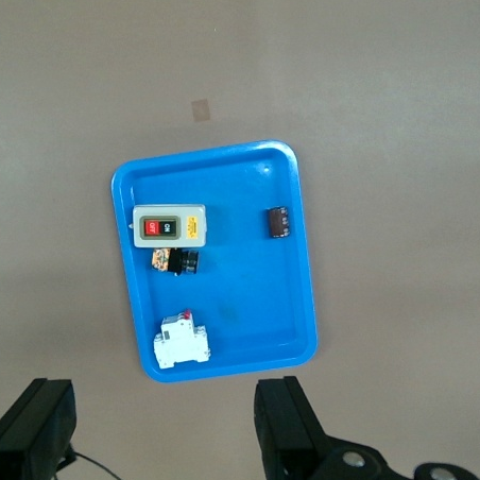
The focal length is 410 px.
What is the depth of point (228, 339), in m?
0.639
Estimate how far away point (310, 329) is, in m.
0.605
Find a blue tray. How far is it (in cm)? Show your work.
Location: (250, 293)
Endpoints: (200, 151), (232, 373)
Span in the image = sqrt((232 - 200)**2 + (373 - 151)**2) = 224 px
Actual span ~ 32.9 cm
Depth = focal length * actual span / span in the image = 410 * 32.9 / 224 = 60.2 cm
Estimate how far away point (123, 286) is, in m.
0.631
